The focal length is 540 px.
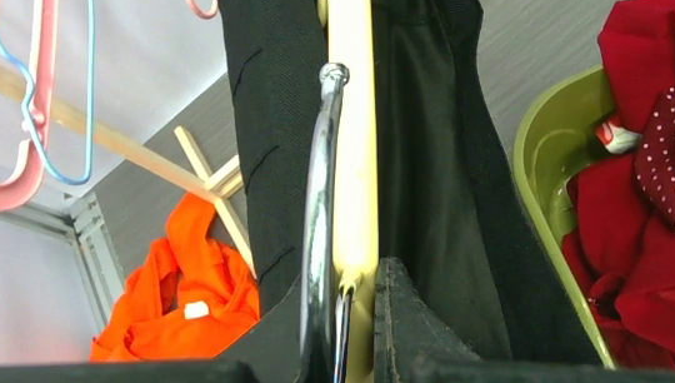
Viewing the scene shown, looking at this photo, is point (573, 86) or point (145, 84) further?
point (145, 84)

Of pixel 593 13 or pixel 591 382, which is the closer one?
pixel 591 382

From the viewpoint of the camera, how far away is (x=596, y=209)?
448 millimetres

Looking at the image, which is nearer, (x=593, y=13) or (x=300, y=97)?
(x=300, y=97)

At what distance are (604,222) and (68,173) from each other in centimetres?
72.9

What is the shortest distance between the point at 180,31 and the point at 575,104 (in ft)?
1.739

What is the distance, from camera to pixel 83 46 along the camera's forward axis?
2.255 feet

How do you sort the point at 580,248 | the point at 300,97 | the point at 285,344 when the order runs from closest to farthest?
the point at 285,344 < the point at 300,97 < the point at 580,248

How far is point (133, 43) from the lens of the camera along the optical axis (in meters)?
0.717

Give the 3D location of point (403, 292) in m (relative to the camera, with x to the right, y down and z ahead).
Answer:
(0.013, 0.020, 0.110)

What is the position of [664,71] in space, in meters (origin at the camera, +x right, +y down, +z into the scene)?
(0.250, -0.091, 0.398)

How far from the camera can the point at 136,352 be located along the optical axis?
64.0cm

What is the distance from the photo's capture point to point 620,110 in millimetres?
424

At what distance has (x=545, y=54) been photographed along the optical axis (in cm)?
60.9

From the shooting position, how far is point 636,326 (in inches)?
14.43

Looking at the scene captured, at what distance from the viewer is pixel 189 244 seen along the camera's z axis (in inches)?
26.91

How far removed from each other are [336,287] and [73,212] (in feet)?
2.822

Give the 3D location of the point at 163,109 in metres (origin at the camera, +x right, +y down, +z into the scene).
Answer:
(-0.261, -0.124, 0.819)

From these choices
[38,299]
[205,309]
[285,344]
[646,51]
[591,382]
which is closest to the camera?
[591,382]

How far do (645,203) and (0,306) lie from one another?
727mm

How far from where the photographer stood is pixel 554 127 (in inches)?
17.59

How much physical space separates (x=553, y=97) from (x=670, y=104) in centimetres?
8.9

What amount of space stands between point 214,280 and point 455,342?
59.5cm
